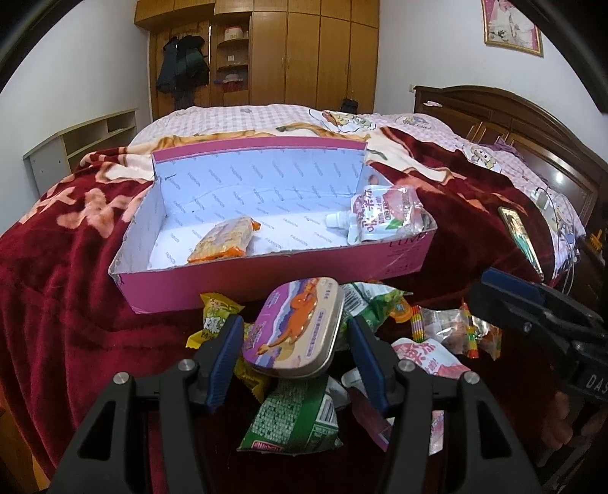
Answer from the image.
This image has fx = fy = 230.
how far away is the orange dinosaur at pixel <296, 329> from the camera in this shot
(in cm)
About 11 cm
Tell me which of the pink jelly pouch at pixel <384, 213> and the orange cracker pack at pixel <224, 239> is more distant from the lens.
The pink jelly pouch
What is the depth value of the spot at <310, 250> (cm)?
About 15 cm
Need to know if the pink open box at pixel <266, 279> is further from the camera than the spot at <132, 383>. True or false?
True
